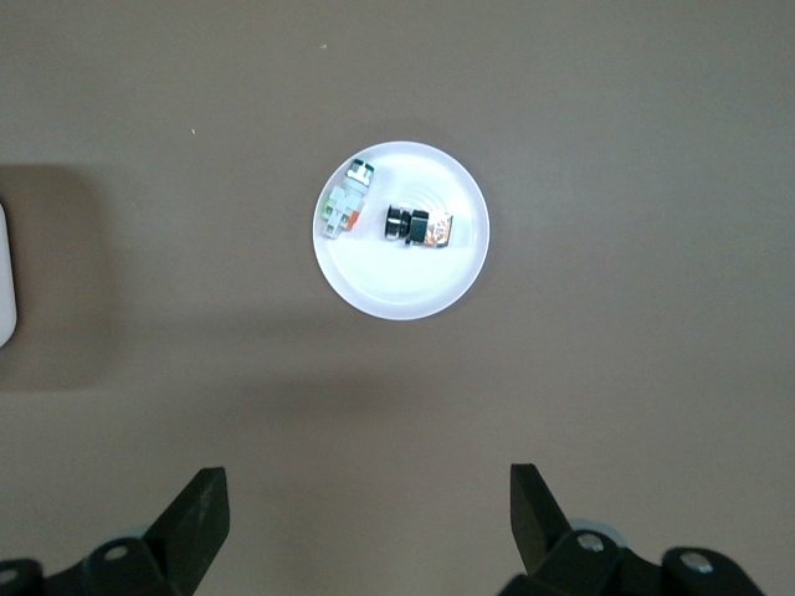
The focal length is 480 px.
### How far must I push the gripper forward so the fingertips line up with the plate at (395, 279)?
361 mm

### Can you confirm the jaws are lined up with the plate at (395, 279) to within 20 mm?
no

